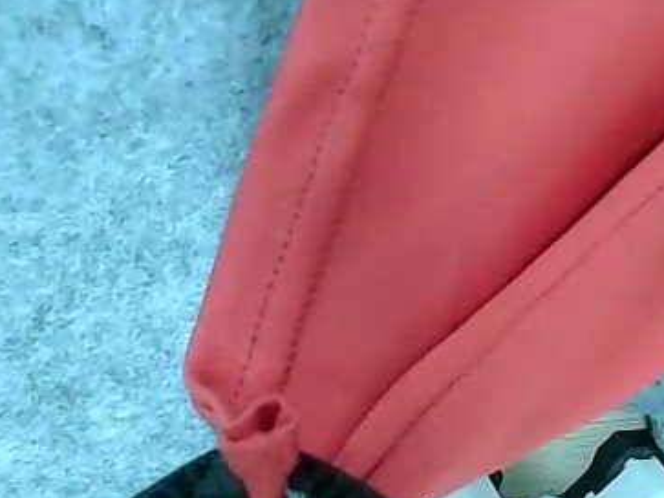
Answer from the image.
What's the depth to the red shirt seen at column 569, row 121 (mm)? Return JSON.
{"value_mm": 170}
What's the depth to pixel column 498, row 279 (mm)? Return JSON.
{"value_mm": 184}
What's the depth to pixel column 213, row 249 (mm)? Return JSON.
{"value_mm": 180}
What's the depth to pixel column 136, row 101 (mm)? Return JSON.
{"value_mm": 154}
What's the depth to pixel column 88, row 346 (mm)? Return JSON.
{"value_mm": 185}
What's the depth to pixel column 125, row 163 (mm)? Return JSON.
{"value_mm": 161}
